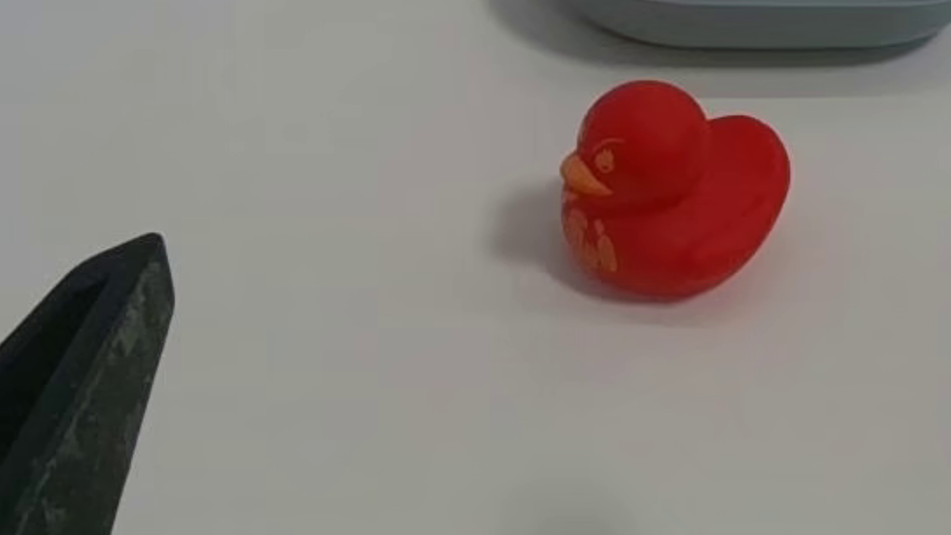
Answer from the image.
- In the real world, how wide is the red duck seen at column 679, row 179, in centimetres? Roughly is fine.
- 4 cm.
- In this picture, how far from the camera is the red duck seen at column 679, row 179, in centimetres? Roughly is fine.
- 23 cm.
